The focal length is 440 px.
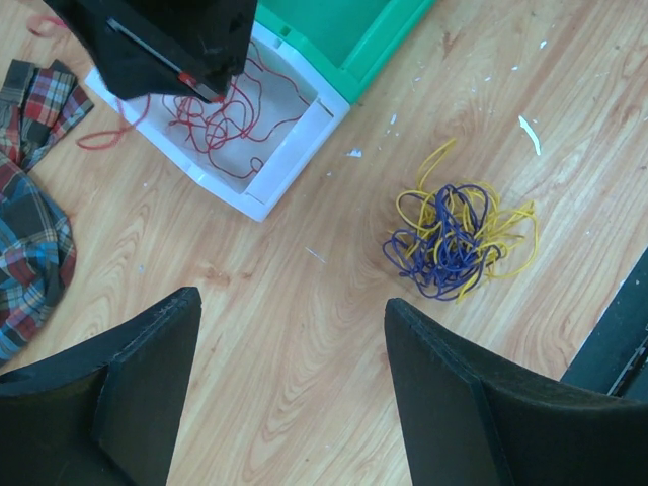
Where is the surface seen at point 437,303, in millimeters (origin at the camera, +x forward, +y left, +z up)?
(361, -91, -49)

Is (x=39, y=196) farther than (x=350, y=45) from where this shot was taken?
Yes

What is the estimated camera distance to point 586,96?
0.35m

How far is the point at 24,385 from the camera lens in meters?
0.06

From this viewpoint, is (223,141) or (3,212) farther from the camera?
(3,212)

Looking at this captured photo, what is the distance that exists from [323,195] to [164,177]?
15.9 centimetres

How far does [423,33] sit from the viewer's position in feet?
1.22

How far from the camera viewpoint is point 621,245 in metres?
0.34

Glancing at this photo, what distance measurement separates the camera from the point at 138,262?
417mm

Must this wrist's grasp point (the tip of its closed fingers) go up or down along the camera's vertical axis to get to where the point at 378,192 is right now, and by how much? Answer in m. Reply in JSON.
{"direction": "up", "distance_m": 0.062}

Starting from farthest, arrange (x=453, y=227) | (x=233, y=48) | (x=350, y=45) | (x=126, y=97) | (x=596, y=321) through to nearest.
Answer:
(x=350, y=45) → (x=596, y=321) → (x=453, y=227) → (x=126, y=97) → (x=233, y=48)

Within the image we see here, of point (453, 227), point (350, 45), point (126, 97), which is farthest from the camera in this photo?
point (350, 45)

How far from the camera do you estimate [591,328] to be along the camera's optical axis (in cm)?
33.8

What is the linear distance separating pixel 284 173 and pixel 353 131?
0.08 metres

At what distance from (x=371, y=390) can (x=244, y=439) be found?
0.12 m

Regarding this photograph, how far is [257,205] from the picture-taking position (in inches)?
13.82

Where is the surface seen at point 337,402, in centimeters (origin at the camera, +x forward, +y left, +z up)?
(37.2, -1.1, -13.6)

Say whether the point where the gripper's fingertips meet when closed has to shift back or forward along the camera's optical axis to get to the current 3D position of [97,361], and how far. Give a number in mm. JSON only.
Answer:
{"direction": "back", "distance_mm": 68}

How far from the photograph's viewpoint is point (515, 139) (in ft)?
1.16

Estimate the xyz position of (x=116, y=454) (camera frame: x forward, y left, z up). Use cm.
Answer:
(8.0, 4.0, -4.1)

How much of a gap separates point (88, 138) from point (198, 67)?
13.78 inches

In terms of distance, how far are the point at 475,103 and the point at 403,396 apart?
302mm

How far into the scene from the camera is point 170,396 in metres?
0.12

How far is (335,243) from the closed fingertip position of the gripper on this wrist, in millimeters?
232

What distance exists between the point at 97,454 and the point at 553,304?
1.133 ft

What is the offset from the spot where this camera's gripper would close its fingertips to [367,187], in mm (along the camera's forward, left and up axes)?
(227, -47, 67)

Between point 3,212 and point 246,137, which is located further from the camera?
point 3,212
